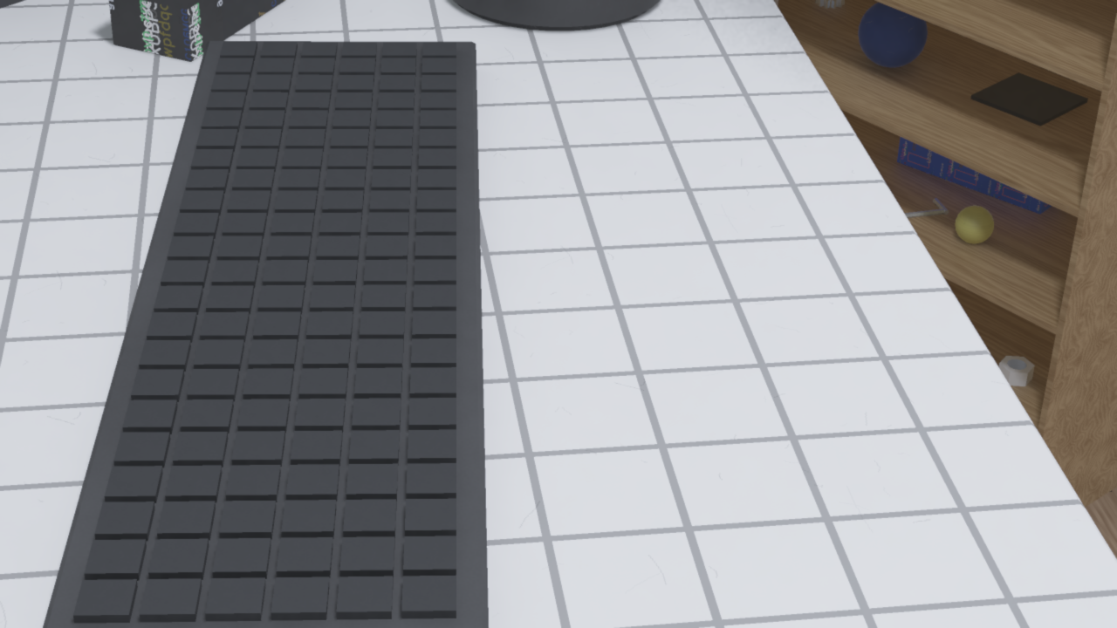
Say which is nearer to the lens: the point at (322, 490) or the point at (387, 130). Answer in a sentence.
The point at (322, 490) is in front.
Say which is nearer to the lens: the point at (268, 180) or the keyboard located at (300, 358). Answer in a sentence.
The keyboard located at (300, 358) is in front.
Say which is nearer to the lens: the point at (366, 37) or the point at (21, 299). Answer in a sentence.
The point at (21, 299) is in front.
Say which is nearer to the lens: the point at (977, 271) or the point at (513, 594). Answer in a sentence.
The point at (513, 594) is in front.
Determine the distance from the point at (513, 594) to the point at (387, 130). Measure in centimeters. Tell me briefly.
~29.6cm
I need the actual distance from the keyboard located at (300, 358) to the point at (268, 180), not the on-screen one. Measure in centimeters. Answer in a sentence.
That's roughly 13.3cm.
